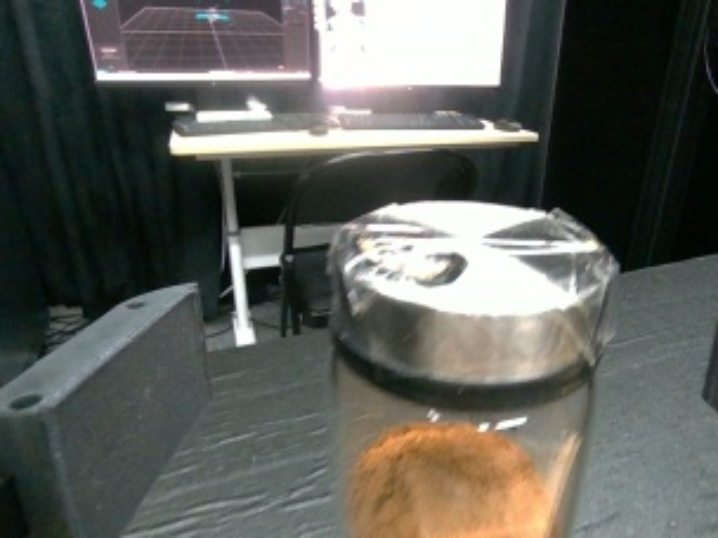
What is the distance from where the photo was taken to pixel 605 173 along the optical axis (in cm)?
136.2

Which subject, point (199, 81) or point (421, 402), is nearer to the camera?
point (421, 402)

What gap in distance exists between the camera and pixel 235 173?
1.582 m

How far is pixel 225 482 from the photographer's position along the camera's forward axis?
18.4 cm

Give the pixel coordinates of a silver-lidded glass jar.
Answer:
(468, 378)

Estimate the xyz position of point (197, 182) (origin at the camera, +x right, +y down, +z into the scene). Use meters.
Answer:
(-0.540, -0.291, 1.775)

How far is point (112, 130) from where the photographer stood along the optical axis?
1.684 metres

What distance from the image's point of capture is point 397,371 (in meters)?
0.094

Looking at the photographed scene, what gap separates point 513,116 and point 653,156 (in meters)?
0.773

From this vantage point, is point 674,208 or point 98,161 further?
point 98,161

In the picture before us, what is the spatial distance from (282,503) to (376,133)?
1366mm

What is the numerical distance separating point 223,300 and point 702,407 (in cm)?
193.3

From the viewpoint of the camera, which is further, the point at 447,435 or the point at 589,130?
the point at 589,130

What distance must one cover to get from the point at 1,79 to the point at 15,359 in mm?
796

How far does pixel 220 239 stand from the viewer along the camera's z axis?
185.8cm

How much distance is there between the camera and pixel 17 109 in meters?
1.581

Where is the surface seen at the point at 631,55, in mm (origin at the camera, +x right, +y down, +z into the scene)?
(689, -540, 1233)

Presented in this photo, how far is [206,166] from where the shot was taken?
175.7cm
